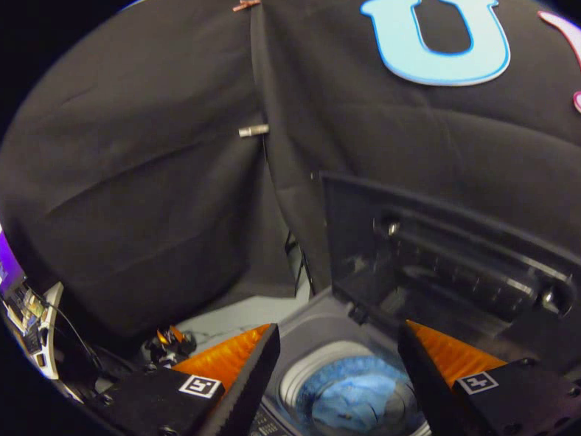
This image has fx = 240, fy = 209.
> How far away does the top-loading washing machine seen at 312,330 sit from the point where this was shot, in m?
about 0.326 m
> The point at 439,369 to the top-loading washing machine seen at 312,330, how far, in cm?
about 28.4 cm
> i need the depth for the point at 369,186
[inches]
about 8.3 in
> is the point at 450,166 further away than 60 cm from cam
no
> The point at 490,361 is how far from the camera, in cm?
about 6.1 cm
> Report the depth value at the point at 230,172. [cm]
about 86.1 cm
